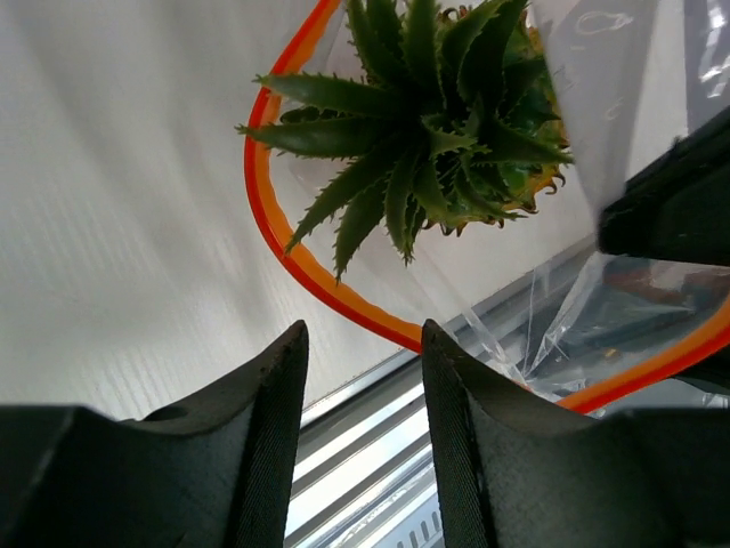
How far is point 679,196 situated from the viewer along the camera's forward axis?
9.4 cm

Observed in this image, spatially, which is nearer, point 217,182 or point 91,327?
point 91,327

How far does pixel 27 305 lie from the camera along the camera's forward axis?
181 millimetres

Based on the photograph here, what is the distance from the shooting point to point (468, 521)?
0.083 meters

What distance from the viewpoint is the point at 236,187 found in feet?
0.740

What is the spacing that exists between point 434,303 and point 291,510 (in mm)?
158

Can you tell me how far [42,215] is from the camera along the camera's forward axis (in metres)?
0.181

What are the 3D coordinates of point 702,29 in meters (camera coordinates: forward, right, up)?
(0.502, 0.379, 0.269)

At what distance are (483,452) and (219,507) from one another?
41mm

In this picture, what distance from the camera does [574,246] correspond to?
0.405m

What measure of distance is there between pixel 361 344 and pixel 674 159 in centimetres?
20.7

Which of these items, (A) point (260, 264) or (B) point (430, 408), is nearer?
(B) point (430, 408)

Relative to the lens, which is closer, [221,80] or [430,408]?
[430,408]

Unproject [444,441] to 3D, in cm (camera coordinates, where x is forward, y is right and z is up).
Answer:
(10.7, 1.9, -4.2)

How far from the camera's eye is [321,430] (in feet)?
0.882

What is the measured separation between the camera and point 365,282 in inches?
10.85

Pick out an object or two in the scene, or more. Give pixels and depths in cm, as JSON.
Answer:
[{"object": "white bench", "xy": [115, 228], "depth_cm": 19.6}]

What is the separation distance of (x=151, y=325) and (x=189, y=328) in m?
0.018
